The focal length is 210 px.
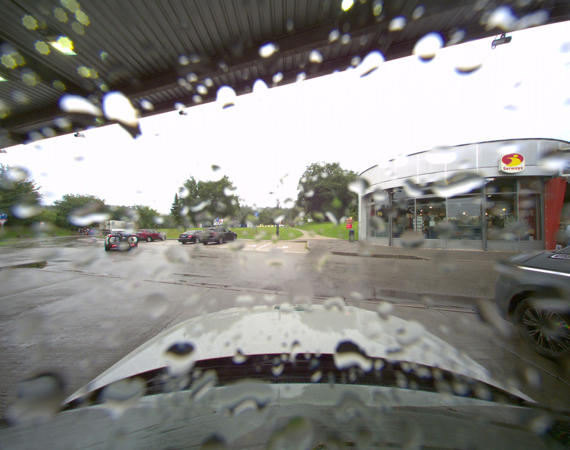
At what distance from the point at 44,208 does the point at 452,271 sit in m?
75.0

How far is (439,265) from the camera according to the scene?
790 cm

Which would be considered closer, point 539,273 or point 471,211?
point 539,273

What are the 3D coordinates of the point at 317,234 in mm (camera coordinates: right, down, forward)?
(3311, 1312, 25025)

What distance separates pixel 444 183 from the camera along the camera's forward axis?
1172 centimetres

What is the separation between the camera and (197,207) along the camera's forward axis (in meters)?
56.3

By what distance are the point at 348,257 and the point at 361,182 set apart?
9.01 meters

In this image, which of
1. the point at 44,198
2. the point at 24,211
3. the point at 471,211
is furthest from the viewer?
the point at 44,198

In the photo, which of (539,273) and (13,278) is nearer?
(539,273)

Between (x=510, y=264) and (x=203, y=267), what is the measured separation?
8402 mm

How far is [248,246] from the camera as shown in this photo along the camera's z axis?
1710 centimetres

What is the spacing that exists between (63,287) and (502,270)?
9.12 meters

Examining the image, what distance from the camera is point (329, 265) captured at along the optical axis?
8.05m

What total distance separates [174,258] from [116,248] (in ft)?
22.0

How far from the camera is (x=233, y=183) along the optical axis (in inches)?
2202

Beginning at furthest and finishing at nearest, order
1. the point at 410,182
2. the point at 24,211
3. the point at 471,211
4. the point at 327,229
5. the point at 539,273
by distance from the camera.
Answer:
the point at 24,211 → the point at 327,229 → the point at 471,211 → the point at 410,182 → the point at 539,273

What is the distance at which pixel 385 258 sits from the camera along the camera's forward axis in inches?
377

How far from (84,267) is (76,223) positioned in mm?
64829

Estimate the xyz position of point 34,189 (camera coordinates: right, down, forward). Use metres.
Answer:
(-49.36, -6.48, 41.43)

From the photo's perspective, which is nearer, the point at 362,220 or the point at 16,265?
the point at 16,265

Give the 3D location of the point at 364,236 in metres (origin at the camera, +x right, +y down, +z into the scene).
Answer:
(5.90, 1.04, 16.78)

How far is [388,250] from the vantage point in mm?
10821

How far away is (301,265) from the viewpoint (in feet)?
27.0
